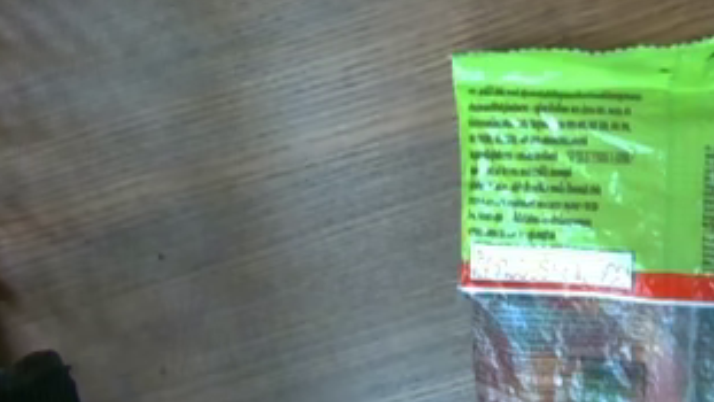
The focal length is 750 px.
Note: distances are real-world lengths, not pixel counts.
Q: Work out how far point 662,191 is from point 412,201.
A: 86 mm.
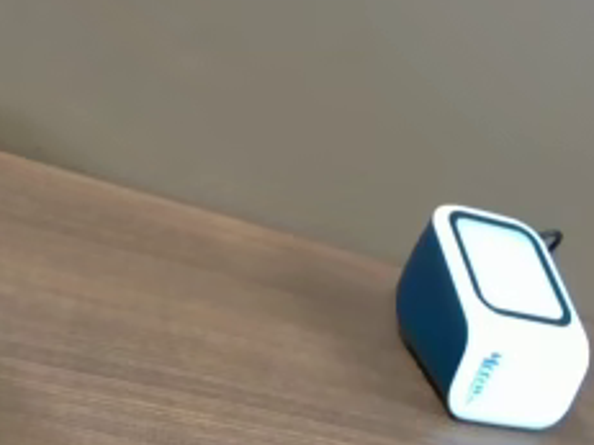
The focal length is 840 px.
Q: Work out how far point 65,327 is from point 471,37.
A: 349 mm.
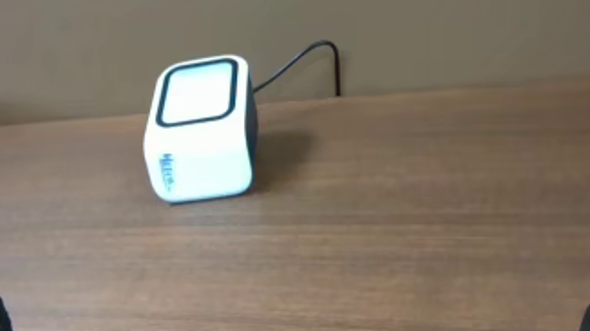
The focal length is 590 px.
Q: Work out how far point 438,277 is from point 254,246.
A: 136 mm.
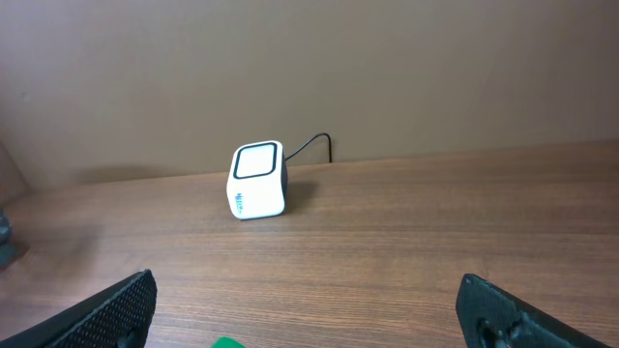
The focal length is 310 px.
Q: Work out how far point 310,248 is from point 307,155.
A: 278 mm.
